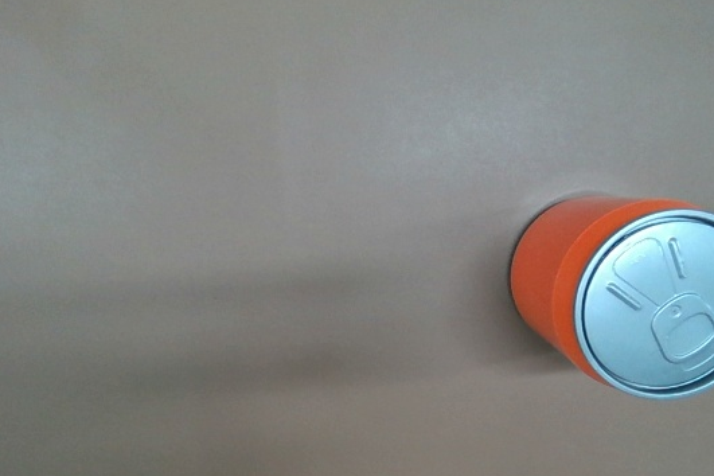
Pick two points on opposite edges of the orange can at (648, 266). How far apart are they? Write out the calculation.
True size ≈ 16.2 cm
Edge pixels: (601, 381), (675, 201)
Size in the image = √((675 - 601)² + (381 - 201)²) = 195 px
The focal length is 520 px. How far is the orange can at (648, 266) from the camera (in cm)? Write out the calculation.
Distance from the camera = focal length · true size / size in the image = 520 · 16.2 / 195 = 43.2 cm
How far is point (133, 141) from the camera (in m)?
0.606
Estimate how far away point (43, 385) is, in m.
0.677
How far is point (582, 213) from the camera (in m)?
0.509
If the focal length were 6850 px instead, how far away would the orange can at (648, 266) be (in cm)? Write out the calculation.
Distance from the camera = focal length · true size / size in the image = 6850 · 16.2 / 195 = 569.1 cm
